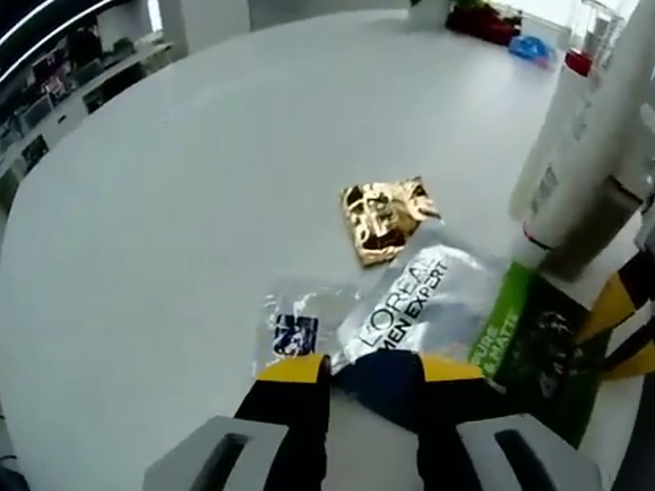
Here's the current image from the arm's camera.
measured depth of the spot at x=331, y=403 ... 117mm
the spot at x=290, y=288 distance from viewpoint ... 158mm
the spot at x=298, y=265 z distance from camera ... 167mm
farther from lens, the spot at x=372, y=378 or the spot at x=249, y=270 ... the spot at x=249, y=270
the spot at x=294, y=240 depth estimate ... 179mm
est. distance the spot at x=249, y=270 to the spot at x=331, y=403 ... 92mm
